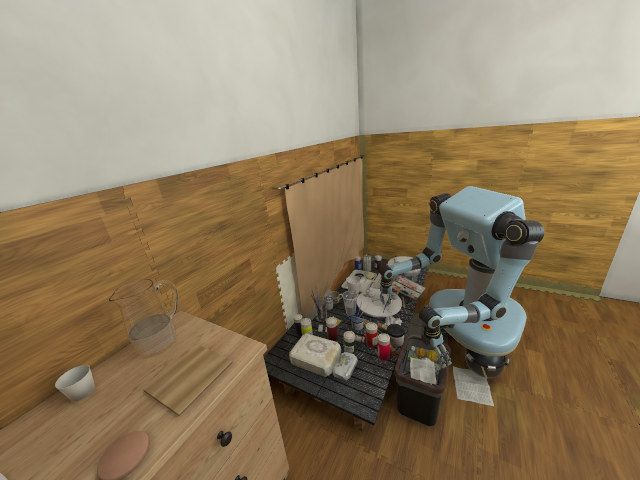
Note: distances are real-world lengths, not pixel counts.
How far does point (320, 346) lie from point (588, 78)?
85.90 inches

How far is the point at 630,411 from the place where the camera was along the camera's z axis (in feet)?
3.988

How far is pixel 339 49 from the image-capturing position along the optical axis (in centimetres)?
184.4

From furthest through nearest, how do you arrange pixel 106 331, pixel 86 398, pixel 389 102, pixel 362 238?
pixel 362 238 → pixel 389 102 → pixel 106 331 → pixel 86 398

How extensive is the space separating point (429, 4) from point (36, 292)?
2.477 metres

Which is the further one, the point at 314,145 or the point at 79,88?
the point at 314,145

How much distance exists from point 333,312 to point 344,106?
4.969ft

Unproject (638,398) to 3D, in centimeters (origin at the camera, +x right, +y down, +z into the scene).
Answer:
(150.8, 75.0, 126.4)

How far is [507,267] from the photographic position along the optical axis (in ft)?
3.563

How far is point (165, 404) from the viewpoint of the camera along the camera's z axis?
648mm

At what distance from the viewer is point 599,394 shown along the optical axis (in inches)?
51.06

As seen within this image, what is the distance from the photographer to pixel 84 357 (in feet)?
2.518

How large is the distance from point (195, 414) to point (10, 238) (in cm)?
58.9

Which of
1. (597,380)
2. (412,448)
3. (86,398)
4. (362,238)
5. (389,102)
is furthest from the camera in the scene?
(362,238)

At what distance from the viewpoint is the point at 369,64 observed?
207.8 cm

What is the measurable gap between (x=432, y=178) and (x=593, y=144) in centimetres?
93.7

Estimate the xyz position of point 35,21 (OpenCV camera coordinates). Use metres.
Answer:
(-0.653, -0.502, 0.613)

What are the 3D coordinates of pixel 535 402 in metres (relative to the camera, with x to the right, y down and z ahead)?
(1.040, 0.784, 1.289)

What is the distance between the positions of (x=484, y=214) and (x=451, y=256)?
1.300 meters

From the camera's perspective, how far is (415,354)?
1338mm

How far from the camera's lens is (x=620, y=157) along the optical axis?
161.3cm

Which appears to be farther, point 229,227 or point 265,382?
point 229,227

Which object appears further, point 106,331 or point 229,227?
point 229,227
